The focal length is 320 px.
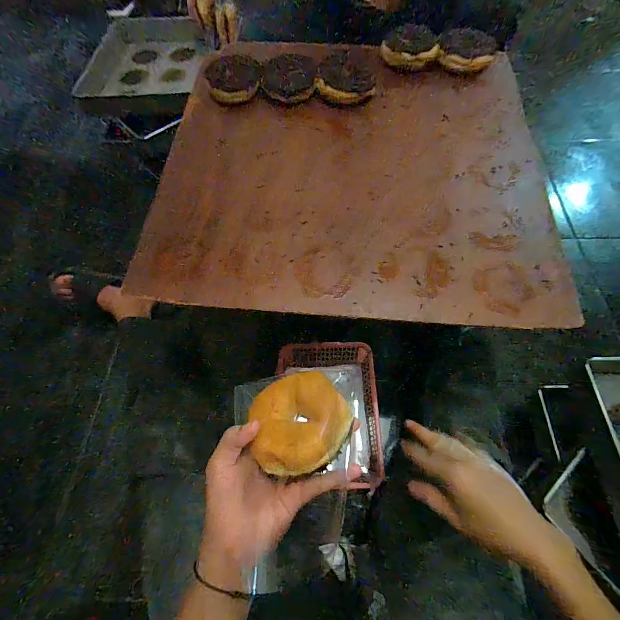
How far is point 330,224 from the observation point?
0.46 m

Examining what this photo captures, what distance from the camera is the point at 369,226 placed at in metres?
0.45

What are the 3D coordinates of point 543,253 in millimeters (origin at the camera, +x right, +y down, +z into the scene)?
(298, -73, 412)

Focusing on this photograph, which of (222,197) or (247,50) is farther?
(247,50)

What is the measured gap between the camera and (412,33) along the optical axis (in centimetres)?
56.7

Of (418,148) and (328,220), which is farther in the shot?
(418,148)

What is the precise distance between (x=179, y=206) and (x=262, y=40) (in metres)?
0.35

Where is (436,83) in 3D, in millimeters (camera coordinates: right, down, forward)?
(228, -408, 581)

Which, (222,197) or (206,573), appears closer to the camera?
(206,573)

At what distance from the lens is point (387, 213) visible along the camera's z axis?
461 millimetres

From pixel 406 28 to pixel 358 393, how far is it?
0.68m

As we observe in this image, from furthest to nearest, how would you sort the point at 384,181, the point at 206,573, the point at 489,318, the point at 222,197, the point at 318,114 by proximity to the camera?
the point at 318,114 > the point at 384,181 > the point at 222,197 > the point at 489,318 > the point at 206,573

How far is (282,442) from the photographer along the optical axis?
0.878 feet

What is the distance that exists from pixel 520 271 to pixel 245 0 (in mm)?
571

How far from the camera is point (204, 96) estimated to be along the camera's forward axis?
0.51 m

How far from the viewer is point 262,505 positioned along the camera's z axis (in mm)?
250

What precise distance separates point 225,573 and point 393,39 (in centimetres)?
78.6

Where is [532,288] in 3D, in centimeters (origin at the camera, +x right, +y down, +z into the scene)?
(27.3, -2.6, 39.5)

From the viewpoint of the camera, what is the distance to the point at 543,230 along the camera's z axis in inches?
16.94

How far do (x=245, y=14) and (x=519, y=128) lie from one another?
19.13 inches

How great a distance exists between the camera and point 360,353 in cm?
68.4

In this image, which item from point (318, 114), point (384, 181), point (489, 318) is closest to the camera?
point (489, 318)

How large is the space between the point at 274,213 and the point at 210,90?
0.808ft
